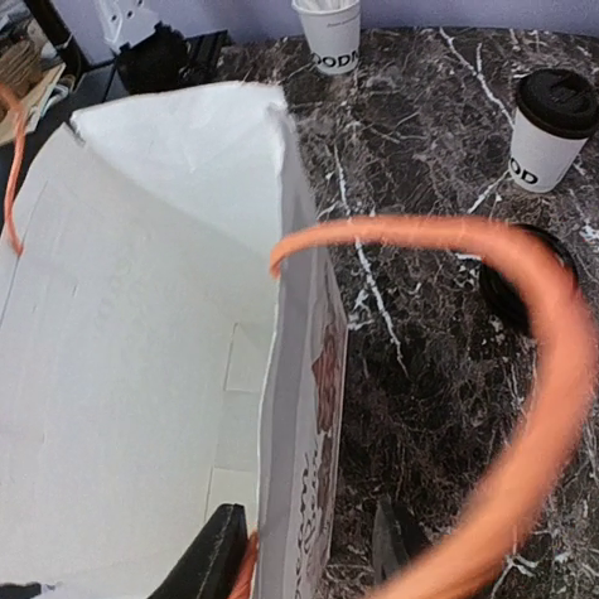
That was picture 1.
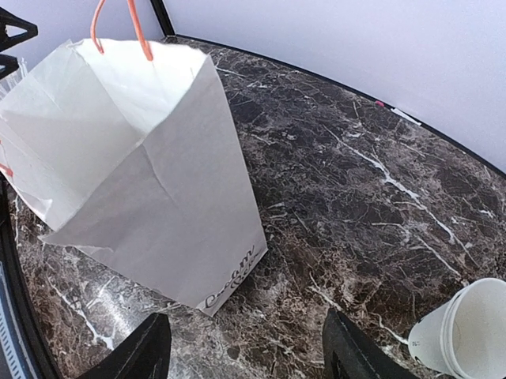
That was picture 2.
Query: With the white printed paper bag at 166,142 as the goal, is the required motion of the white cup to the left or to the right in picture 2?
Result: left
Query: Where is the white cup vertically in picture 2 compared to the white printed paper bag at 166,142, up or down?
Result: down
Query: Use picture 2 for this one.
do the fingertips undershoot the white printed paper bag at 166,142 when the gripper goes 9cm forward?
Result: No
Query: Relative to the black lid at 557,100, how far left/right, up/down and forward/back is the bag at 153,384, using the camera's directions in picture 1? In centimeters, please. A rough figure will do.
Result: left 32, then down 23, then back 7
